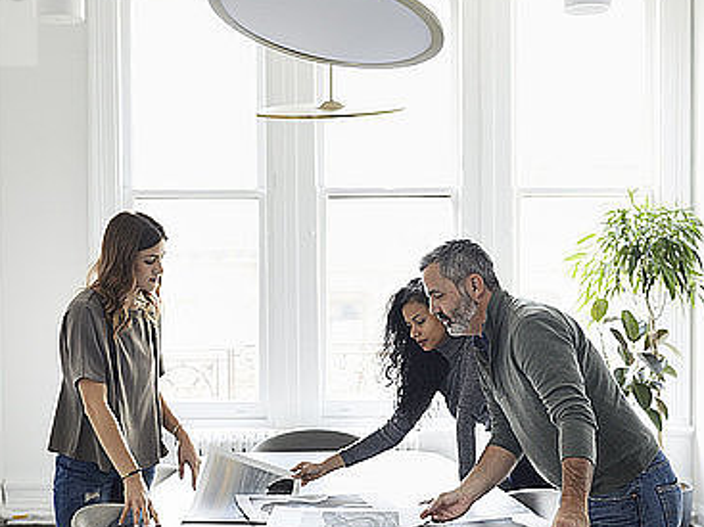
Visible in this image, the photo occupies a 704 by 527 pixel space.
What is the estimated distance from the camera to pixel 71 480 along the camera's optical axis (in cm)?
341

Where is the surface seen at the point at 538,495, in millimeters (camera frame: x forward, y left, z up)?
(3564, -567, -708)

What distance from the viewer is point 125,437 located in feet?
11.4

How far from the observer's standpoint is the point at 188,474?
13.3 feet

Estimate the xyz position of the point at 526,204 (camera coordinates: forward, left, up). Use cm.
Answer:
(655, -97, 33)

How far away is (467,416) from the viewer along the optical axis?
145 inches

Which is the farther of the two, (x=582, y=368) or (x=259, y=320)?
(x=259, y=320)

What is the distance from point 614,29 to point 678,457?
237 cm

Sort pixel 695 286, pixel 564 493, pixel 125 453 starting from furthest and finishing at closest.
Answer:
pixel 695 286
pixel 125 453
pixel 564 493

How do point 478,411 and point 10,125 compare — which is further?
point 10,125

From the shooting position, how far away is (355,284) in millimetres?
6507

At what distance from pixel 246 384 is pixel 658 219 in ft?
7.85

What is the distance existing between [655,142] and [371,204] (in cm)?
159

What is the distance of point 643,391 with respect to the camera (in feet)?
18.7

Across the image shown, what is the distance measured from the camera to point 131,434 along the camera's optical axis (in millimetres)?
3515

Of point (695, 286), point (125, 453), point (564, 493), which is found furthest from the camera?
point (695, 286)

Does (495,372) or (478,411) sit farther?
(478,411)

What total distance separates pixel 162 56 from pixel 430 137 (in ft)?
5.08

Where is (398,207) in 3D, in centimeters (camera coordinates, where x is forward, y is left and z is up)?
(652, -25, 31)

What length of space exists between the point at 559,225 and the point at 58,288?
2779mm

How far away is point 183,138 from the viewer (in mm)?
6495

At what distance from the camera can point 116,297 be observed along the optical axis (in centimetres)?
338

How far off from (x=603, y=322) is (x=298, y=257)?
1.67 meters
